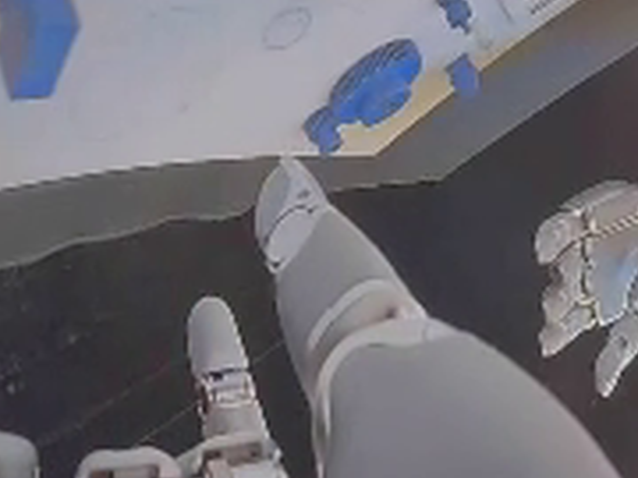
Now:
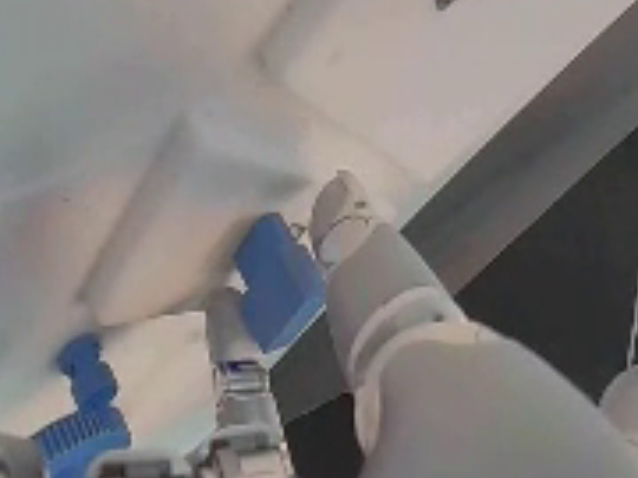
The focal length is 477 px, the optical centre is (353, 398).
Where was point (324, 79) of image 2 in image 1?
out of view
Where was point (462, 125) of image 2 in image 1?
out of view
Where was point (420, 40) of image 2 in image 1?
out of view
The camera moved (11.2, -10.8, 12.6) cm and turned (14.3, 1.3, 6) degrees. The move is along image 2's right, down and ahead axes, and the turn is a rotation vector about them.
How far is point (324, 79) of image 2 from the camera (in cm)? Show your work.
Match in image 1: out of view, so can't triangulate
Estimated depth ≈ 9.6 cm
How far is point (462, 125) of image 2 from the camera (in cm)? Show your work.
Match in image 1: out of view, so can't triangulate
Estimated depth ≈ 16.8 cm
